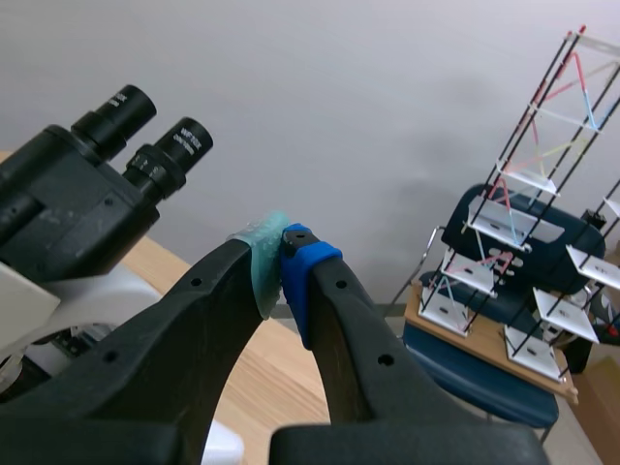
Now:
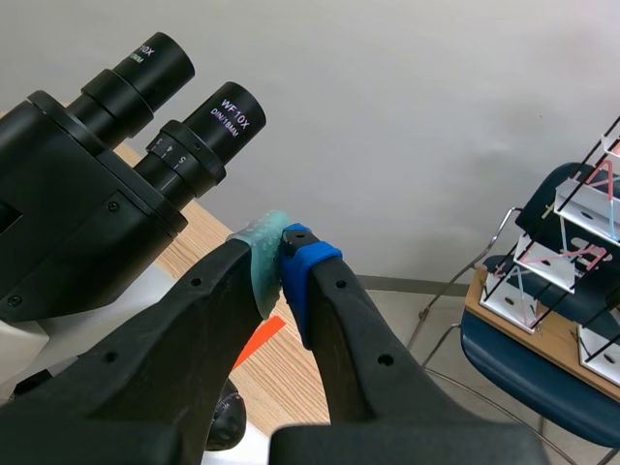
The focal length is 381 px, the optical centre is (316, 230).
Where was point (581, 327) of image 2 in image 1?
[507, 327]
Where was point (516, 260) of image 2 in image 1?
[443, 271]
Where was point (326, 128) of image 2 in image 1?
[265, 166]
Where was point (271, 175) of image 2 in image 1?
[215, 213]
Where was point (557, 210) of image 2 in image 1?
[470, 224]
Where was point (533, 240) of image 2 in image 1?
[455, 252]
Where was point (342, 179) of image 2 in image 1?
[283, 213]
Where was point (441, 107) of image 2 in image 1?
[365, 142]
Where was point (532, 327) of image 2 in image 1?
[465, 331]
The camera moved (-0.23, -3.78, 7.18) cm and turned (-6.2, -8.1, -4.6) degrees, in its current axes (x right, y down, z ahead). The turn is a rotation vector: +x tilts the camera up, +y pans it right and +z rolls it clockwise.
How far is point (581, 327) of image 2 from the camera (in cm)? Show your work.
In image 1: (507, 327)
Lens distortion: small
Corrected for the turn = (507, 327) rotated by (6.2, 8.1, 4.6) degrees = (566, 308)
Parallax in y = 308 - 327 = -19 px
Pixels from centre = 308 - 230 = 78 px
Depth = (focal length * move down - pixels from centre * move ahead) / parallax = (381 * (-3.78) - 78 * 7.18) / (-19) = (-1440.18 - 560.04) / (-19) = -2000.22 / (-19) = 105.3 cm
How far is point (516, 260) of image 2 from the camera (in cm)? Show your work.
In image 1: (443, 271)
Lens distortion: small
Corrected for the turn = (443, 271) rotated by (6.2, 8.1, 4.6) degrees = (503, 244)
Parallax in y = 244 - 260 = -16 px
Pixels from centre = 244 - 230 = 14 px
Depth = (focal length * move down - pixels from centre * move ahead) / parallax = (381 * (-3.78) - 14 * 7.18) / (-16) = (-1440.18 - 100.52) / (-16) = -1540.7 / (-16) = 96.3 cm
